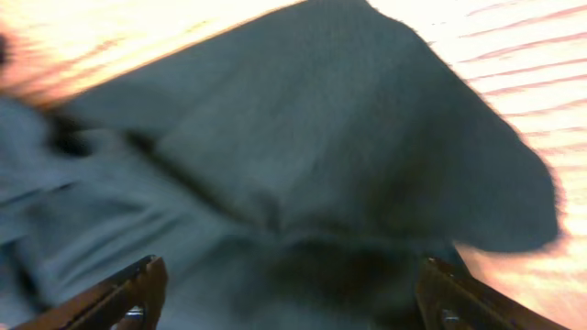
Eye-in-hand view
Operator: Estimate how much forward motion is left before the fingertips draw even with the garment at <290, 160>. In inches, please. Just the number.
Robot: 3.2
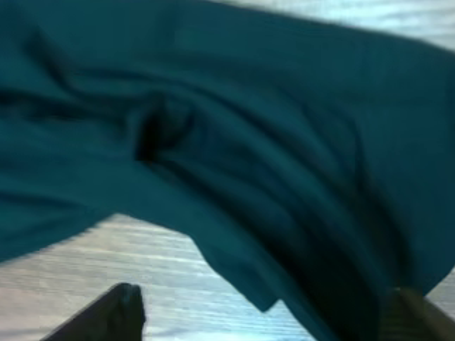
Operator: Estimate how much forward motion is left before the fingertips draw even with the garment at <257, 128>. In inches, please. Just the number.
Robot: 9.1
